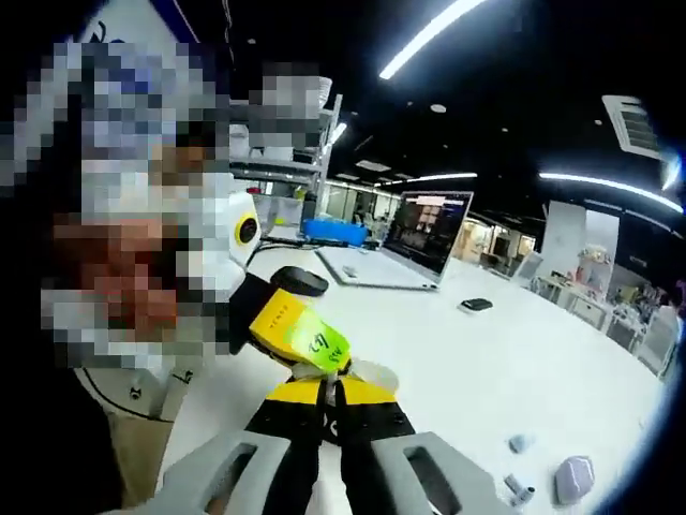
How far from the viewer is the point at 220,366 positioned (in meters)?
0.173

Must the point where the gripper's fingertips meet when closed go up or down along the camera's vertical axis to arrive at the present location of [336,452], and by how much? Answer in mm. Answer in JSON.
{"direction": "down", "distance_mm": 66}

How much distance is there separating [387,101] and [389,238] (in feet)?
9.661

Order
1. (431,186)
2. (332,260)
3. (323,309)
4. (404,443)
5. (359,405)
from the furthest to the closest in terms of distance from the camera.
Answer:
(431,186) → (332,260) → (323,309) → (359,405) → (404,443)

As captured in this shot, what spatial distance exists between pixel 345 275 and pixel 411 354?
0.256 metres

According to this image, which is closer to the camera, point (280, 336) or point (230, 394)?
point (280, 336)

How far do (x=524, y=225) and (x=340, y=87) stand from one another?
5.112 meters

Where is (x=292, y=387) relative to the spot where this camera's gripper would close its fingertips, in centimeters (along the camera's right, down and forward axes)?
(-3.1, -0.2, -3.6)

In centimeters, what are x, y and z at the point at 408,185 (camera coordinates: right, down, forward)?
(188.2, -217.5, 522.6)

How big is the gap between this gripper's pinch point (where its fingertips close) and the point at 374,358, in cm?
11.6

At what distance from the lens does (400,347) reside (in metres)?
0.260

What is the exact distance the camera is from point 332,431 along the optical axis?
5.08 inches

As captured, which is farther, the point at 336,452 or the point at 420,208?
the point at 420,208

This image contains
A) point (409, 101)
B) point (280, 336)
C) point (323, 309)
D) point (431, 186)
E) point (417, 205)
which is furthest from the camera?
point (431, 186)

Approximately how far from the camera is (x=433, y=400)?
17.1cm

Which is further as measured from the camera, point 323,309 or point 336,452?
point 323,309

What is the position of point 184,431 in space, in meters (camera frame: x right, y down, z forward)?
(-0.101, 0.108, 0.097)

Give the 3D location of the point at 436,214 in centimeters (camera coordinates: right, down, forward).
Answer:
(28.7, -16.0, 57.6)

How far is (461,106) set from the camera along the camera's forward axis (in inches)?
79.12

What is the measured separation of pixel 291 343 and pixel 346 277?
364mm

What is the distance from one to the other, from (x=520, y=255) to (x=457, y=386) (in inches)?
228.24

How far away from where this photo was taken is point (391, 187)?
5333mm

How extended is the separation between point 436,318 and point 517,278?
2.044 metres

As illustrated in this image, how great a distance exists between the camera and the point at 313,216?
1202 millimetres

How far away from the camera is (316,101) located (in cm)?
167.9

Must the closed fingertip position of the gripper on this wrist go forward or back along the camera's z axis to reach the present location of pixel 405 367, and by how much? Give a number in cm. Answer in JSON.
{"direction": "forward", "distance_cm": 9.3}

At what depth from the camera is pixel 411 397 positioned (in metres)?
0.176
